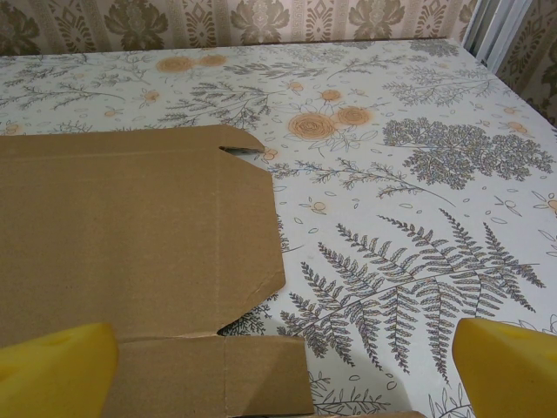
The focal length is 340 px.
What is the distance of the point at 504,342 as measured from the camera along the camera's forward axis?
7.4 cm

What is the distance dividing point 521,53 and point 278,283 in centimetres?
42.3

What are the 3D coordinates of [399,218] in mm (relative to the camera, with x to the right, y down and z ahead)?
(78, 6, 223)

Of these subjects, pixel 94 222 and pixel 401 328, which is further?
pixel 94 222

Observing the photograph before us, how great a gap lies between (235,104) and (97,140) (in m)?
0.12

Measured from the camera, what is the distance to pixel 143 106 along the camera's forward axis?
1.019 ft

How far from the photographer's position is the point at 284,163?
25.9 cm

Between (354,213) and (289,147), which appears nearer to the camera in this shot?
(354,213)

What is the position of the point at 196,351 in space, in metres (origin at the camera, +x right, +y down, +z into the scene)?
(-0.039, 0.066, 0.157)

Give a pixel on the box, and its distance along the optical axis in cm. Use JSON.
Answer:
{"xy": [130, 226], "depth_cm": 20.6}

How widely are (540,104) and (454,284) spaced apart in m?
0.31

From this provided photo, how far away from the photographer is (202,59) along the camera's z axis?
37.6cm

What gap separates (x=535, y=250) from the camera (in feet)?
0.68

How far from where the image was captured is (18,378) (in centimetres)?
6.6

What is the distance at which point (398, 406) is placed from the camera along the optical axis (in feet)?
0.49

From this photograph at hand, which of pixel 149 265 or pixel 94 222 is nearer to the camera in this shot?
pixel 149 265

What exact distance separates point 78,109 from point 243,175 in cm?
18.4

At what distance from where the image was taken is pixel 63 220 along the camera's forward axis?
0.21m
